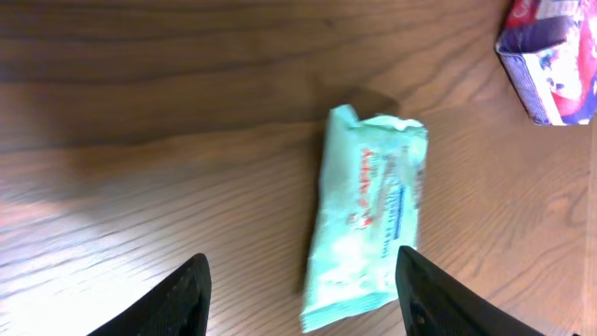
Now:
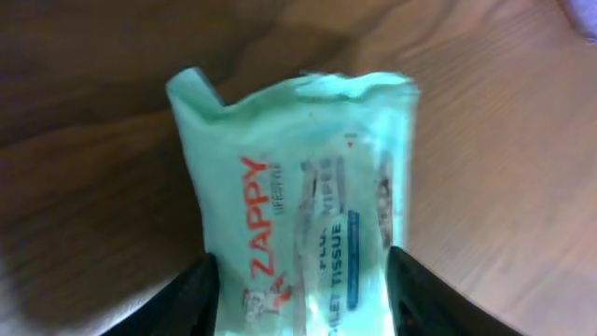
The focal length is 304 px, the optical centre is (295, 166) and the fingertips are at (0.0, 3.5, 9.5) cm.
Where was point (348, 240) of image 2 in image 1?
[399, 199]
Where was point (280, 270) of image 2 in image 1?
[369, 206]
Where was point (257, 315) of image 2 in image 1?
[355, 228]
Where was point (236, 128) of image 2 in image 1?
[359, 134]
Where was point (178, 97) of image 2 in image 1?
[337, 116]
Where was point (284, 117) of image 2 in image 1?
[378, 133]
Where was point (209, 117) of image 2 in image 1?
[348, 127]
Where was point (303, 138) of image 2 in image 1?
[386, 144]
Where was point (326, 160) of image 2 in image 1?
[394, 156]
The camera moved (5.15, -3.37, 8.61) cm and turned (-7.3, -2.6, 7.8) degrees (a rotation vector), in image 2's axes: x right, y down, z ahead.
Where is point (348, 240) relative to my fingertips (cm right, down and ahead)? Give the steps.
In image 1: (399, 199)
Lens distortion: small
Without the rotation = (399, 199) rotated by (7.3, 2.6, -7.8) degrees = (415, 145)
Parallax in y = 145 - 240 = -95 px
Pixels from centre = 145 - 166 = -21 px
Depth = (focal length · move down - pixels from centre · move ahead) / parallax = (304 · (-3.37) - (-21) · 8.61) / (-95) = (-1024.48 - (-180.81)) / (-95) = -843.67 / (-95) = 8.9 cm
Right of the camera = (x - centre x) · depth / focal length = (348 - 295) · 8.9 / 304 = 1.6 cm
Down from the camera = (y - centre y) · depth / focal length = (240 - 166) · 8.9 / 304 = 2.2 cm
From the fingertips = (right, down, depth) - fingertips = (1.6, 2.2, 8.9) - (0.0, 3.5, 9.5) = (1.6, -1.3, -0.6) cm
Between the fingers? maybe
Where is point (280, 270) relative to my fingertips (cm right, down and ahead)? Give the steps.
In image 1: (369, 206)
Lens distortion: small
Without the rotation = (369, 206) rotated by (7.3, 2.6, -7.8) degrees = (385, 156)
Parallax in y = 156 - 270 = -114 px
Pixels from centre = 156 - 166 = -10 px
Depth = (focal length · move down - pixels from centre · move ahead) / parallax = (304 · (-3.37) - (-10) · 8.61) / (-114) = (-1024.48 - (-86.1)) / (-114) = -938.38 / (-114) = 8.2 cm
Right of the camera = (x - centre x) · depth / focal length = (280 - 295) · 8.2 / 304 = -0.4 cm
Down from the camera = (y - centre y) · depth / focal length = (270 - 166) · 8.2 / 304 = 2.8 cm
From the fingertips = (right, down, depth) - fingertips = (-0.4, 2.8, 8.2) - (0.0, 3.5, 9.5) = (-0.4, -0.7, -1.3) cm
Between the fingers? maybe
